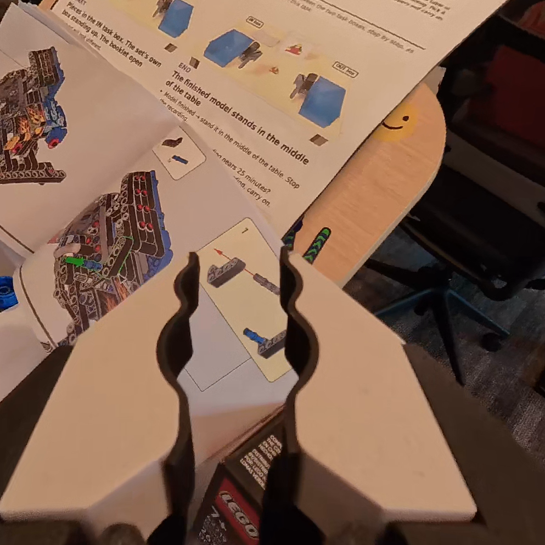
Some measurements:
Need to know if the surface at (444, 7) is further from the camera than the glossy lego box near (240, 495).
Yes
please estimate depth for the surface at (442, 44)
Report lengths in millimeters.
256
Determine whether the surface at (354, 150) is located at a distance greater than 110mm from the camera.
Yes
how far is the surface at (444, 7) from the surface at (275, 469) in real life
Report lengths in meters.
0.267
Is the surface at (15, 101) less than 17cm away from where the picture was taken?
No
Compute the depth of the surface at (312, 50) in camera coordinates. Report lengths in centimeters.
27.2
